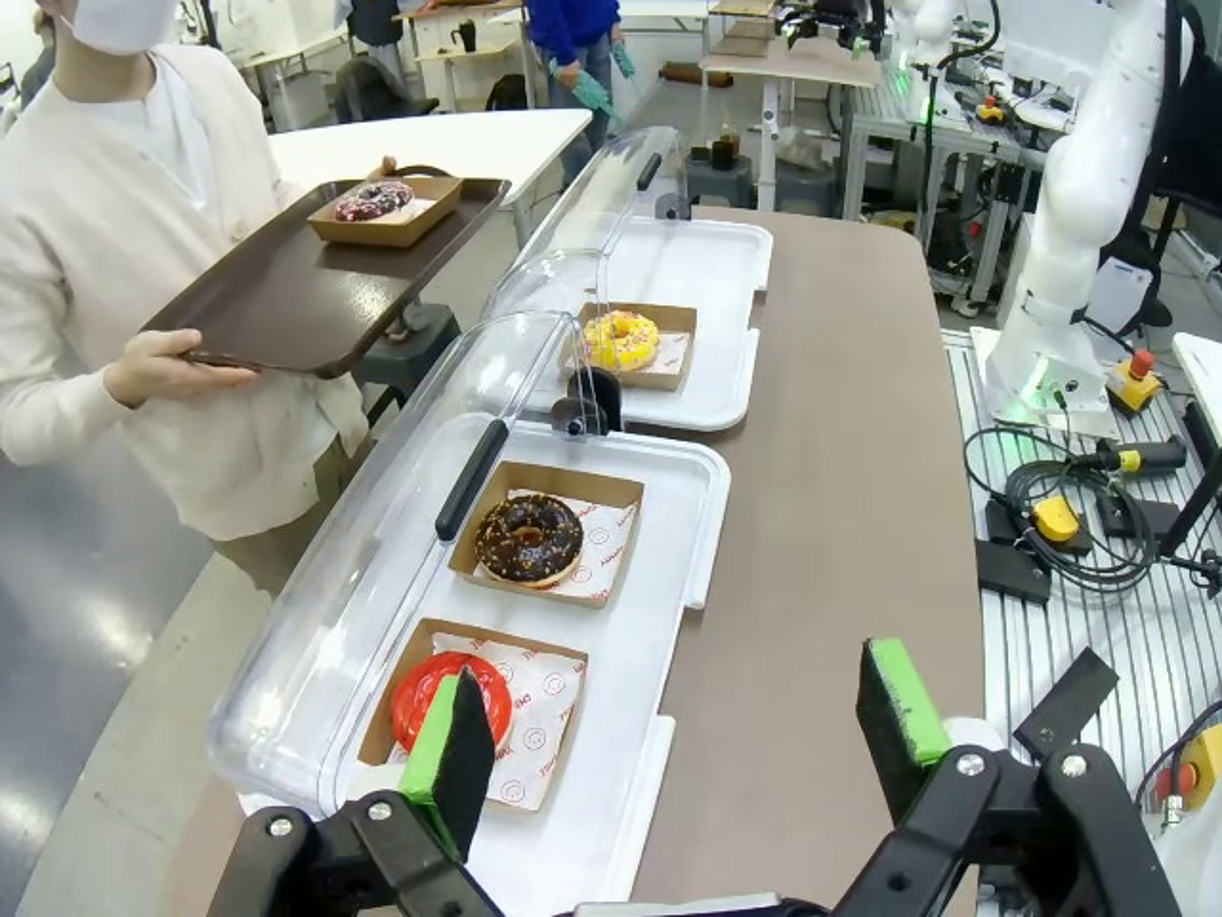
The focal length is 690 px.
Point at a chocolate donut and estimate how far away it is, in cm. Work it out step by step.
Location: (527, 543)
Edge pixels: (476, 541), (583, 541)
Size in pixels = 583 - 476 = 107 px
Actual size ≈ 9.3 cm
Distance from the camera = focal length * actual size / size in pixels = 690 * 9.3 / 107 = 60.0 cm
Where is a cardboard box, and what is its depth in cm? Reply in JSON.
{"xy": [608, 491], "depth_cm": 63.5}
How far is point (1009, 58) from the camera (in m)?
1.85
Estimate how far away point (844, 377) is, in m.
0.76
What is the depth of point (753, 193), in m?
2.50
